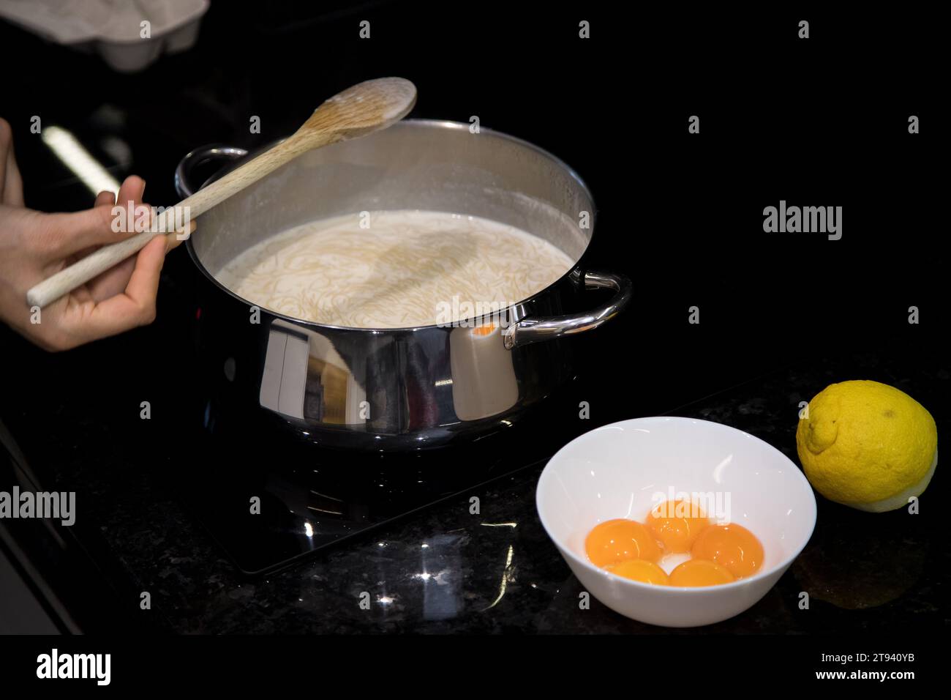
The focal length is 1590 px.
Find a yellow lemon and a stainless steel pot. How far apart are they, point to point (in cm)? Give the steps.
Yellow lemon: pixel (867, 445), depth ≈ 86.7 cm
Stainless steel pot: pixel (396, 360), depth ≈ 86.7 cm
Difference across the image ≈ 26.2 cm
Depth difference = 86.7 - 86.7 = 0.0 cm
Straight-line distance = sqrt(difference across the image^2 + depth difference^2) = sqrt(26.2^2 + 0.0^2) = 26.2 cm
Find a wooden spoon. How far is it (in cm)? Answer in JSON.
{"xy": [312, 135], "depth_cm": 95.2}
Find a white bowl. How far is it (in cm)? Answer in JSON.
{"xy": [666, 468], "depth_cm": 89.0}
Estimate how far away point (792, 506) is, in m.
0.848
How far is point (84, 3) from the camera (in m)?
1.260
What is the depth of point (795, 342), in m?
1.035
